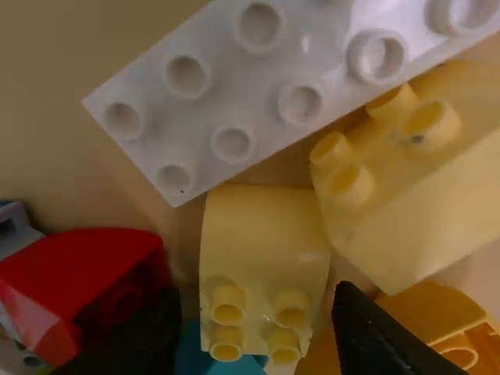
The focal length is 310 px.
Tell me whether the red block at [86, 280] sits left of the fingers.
yes
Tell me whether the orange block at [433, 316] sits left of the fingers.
no
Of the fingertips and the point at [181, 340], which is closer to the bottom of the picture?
the point at [181, 340]
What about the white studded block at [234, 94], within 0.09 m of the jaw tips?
yes
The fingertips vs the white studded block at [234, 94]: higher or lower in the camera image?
lower
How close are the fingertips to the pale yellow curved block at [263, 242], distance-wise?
2.9 cm
